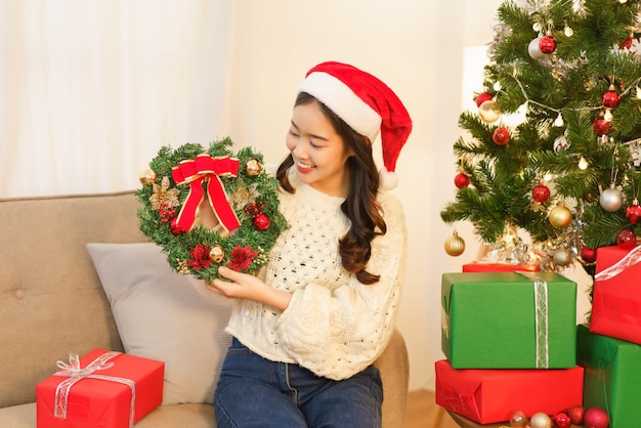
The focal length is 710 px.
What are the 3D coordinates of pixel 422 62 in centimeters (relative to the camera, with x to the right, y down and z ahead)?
(44, -65, 309)

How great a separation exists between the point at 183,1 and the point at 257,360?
4.54 feet

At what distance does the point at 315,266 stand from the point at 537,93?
704 millimetres

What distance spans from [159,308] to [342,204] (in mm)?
558

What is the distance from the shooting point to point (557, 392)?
5.54 ft

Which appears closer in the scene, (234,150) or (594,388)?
(594,388)

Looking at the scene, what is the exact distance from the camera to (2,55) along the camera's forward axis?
7.00 feet

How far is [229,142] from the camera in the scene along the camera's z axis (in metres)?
1.62

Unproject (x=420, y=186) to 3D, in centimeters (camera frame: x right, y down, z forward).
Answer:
(45, -12, 320)

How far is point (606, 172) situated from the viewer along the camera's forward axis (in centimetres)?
171

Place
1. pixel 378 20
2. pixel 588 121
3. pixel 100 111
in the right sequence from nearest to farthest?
pixel 588 121 < pixel 100 111 < pixel 378 20

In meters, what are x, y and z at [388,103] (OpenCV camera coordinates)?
(0.16, -0.27, 1.72)

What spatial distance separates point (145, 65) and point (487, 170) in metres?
1.24

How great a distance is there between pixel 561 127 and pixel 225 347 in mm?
1034

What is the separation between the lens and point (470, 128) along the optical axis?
1.86 m

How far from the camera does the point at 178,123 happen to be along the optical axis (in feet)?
8.34

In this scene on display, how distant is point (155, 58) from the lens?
8.07 ft

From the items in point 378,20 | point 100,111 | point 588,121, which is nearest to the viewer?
point 588,121

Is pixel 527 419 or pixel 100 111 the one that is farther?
pixel 100 111

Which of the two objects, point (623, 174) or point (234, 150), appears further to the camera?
point (234, 150)

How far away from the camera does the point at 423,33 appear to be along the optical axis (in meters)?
3.07

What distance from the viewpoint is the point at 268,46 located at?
276cm

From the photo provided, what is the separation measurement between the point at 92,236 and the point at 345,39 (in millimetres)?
1390
